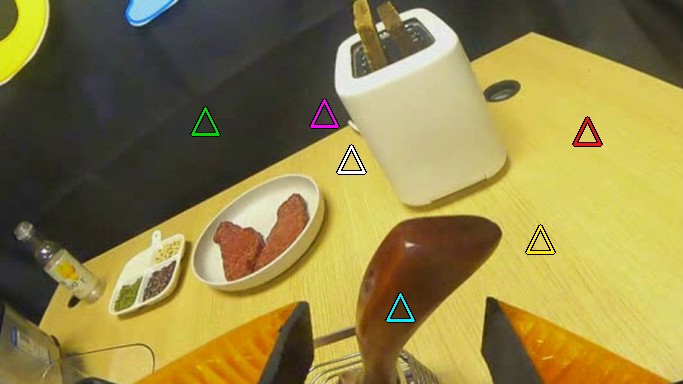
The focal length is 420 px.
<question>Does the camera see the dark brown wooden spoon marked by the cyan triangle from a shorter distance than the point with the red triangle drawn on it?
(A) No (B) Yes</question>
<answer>(B) Yes</answer>
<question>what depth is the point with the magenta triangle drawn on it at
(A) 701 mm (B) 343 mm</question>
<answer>(A) 701 mm</answer>
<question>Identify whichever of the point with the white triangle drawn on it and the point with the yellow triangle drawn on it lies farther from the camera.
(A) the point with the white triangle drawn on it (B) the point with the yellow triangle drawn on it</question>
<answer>(A) the point with the white triangle drawn on it</answer>
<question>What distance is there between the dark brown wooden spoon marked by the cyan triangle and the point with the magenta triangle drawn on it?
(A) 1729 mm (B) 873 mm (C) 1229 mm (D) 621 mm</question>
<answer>(D) 621 mm</answer>
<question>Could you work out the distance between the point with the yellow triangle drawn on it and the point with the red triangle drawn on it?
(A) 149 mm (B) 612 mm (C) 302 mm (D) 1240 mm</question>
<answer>(A) 149 mm</answer>
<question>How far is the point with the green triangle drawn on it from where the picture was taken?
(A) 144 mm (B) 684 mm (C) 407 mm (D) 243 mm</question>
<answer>(B) 684 mm</answer>
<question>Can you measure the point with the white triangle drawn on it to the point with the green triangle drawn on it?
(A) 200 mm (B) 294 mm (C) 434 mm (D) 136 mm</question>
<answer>(B) 294 mm</answer>
